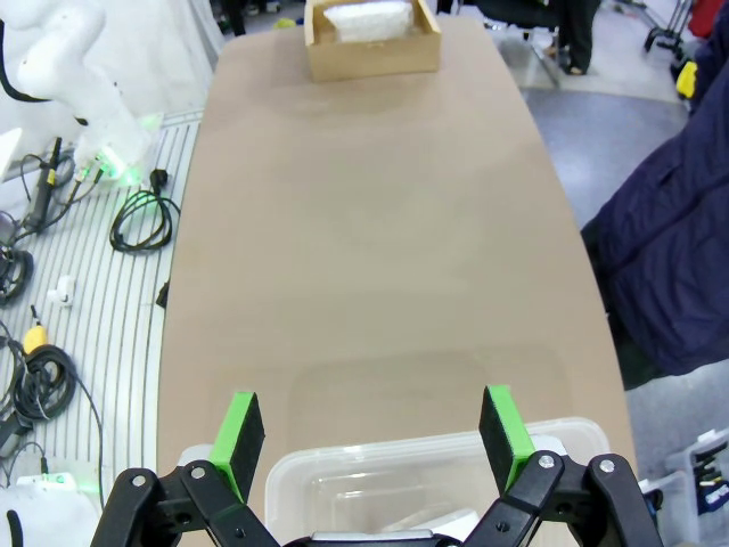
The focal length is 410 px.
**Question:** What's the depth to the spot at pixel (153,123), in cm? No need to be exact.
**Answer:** Roughly 89 cm.

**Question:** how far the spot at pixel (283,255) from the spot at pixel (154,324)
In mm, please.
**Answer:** I'd say 300 mm.

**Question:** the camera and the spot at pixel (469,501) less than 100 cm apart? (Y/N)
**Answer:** Y

